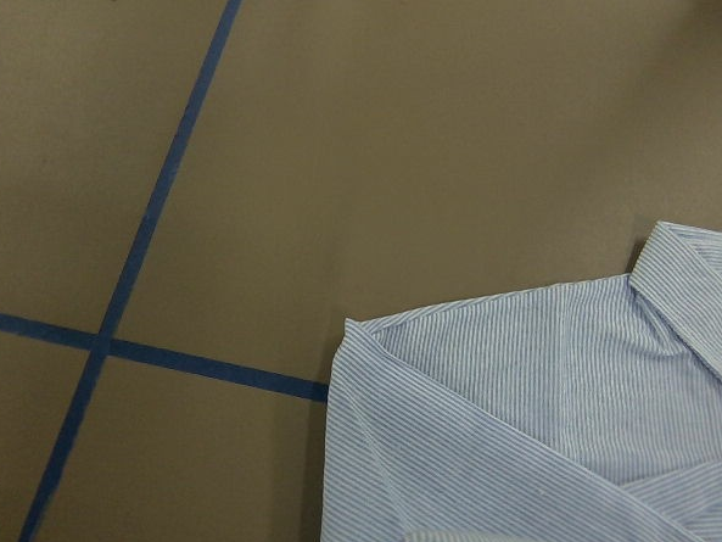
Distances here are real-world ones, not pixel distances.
distance the point at (308,294) and the point at (600,519)
Reply in plain English. The estimated distance from the point at (600,519) to the point at (308,294) is 19.6 cm.
what depth is the point at (315,331) at
Reply in plain English. The point at (315,331) is at a depth of 32.5 cm.
Tell me the distance from the camera to the point at (645,424). Reply in plain English. From the lens, the point at (645,424) is about 30.6 cm away.
What's the range from the camera to the point at (666,352)? Reply in plain English. From the lens, the point at (666,352) is about 31.9 cm away.
What's the z-distance of the point at (600,519) from the camera? Reply in plain English. Measured from the camera, the point at (600,519) is 28.4 cm away.
What's the distance from my viewpoint to the point at (308,294)? Reply in plain English. The picture puts the point at (308,294) at a depth of 33.3 cm.
how far is the point at (49,469) from the point at (666,352) in real life
Reply in plain English. As the crow flies, the point at (666,352) to the point at (49,469) is 34.3 cm.
